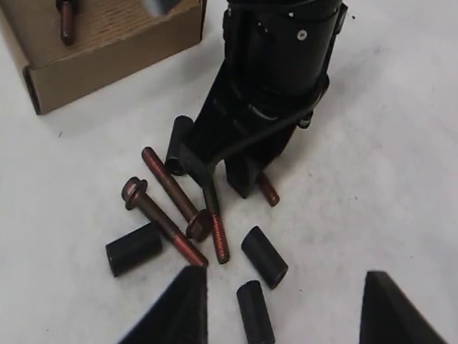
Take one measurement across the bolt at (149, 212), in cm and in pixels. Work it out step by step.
Real span ≈ 5.9 cm
Edges: (126, 182), (184, 257)
Apparent span = √((184 − 126)² + (257 − 182)²) = 95 px
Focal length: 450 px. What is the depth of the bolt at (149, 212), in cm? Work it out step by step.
Distance from the camera = focal length × real span / apparent span = 450 × 5.9 / 95 = 27.9 cm
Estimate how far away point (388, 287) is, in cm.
10.7
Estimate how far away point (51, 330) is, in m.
0.250
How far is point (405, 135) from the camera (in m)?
0.378
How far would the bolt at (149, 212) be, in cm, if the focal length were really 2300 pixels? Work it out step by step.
Distance from the camera = focal length × real span / apparent span = 2300 × 5.9 / 95 = 142.8 cm
